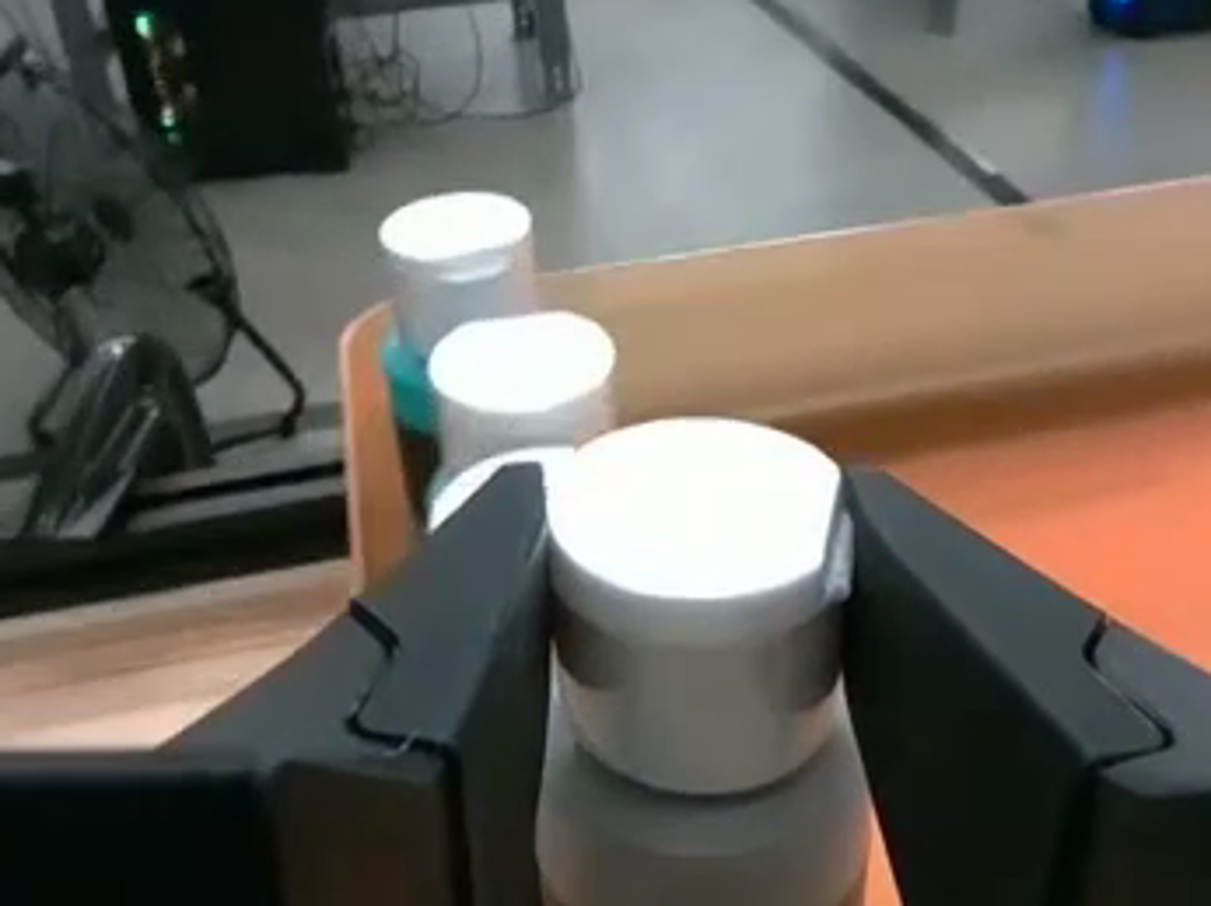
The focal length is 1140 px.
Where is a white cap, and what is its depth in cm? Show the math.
Position in the image: (460, 232)
Edge pixels: (392, 283), (529, 256)
Span in pixels = √((529 − 392)² + (283 − 256)²) = 140 px
Real span ≈ 2.4 cm
Depth = focal length × real span / span in pixels = 1140 × 2.4 / 140 = 19.5 cm
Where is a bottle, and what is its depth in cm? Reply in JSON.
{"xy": [701, 816], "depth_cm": 9.5}
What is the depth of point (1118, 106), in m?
2.716
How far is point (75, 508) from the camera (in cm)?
26.6
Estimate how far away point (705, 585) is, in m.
0.087
